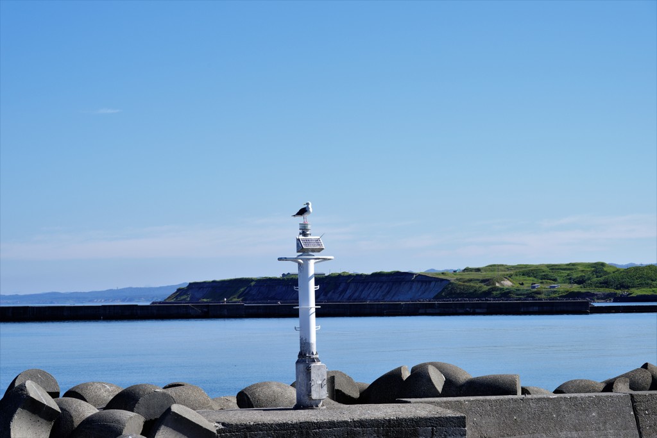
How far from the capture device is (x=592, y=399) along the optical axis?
1476 cm

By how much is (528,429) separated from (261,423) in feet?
11.7

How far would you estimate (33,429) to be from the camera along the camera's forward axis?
45.7 feet

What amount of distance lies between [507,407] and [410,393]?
381 centimetres

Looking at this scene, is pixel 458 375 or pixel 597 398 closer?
pixel 597 398

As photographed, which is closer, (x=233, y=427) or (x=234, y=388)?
(x=233, y=427)

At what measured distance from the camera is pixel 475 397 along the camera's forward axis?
14534mm

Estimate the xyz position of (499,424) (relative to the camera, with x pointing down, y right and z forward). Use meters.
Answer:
(2.02, 1.68, 14.16)

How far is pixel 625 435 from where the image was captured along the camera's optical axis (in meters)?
15.0

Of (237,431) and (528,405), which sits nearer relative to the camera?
(237,431)

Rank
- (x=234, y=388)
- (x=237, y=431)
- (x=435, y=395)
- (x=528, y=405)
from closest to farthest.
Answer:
(x=237, y=431) → (x=528, y=405) → (x=435, y=395) → (x=234, y=388)

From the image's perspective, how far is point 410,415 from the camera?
1232 cm

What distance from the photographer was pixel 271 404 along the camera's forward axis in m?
17.2

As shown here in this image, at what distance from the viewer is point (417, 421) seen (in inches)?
484

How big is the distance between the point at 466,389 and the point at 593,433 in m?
2.53

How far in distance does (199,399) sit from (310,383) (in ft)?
14.9

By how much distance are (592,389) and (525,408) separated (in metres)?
6.23

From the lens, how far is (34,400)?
13.9 meters

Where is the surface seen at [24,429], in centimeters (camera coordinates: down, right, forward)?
(202, -292, 1381)

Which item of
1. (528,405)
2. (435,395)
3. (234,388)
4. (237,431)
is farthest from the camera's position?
(234,388)

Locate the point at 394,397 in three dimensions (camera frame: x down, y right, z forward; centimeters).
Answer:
(230, 86, 1863)

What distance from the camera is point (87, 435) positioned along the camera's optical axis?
13.3m

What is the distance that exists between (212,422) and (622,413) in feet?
16.7
